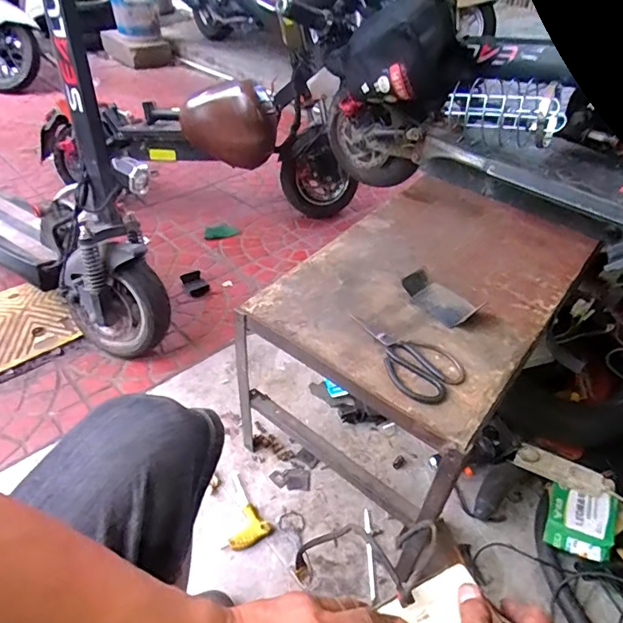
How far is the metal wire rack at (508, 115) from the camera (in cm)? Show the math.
Opposite edges: (453, 89), (567, 120)
True size across the view ≈ 20.8 cm
Size in the image = √((567 - 453)² + (120 - 89)²) = 118 px
Focal length ≈ 490 px
Depth = focal length × true size / size in the image = 490 × 20.8 / 118 = 86.4 cm
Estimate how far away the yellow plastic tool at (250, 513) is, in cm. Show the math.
Opposite edges: (232, 475), (270, 533)
True size across the view ≈ 11.9 cm
Size in the image = √((270 - 232)² + (533 - 475)²) = 69 px
Depth = focal length × true size / size in the image = 490 × 11.9 / 69 = 84.5 cm
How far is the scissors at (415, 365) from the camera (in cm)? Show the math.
Opposite edges: (351, 316), (464, 382)
True size across the view ≈ 16.8 cm
Size in the image = √((464 - 351)² + (382 - 316)²) = 131 px
Depth = focal length × true size / size in the image = 490 × 16.8 / 131 = 62.8 cm
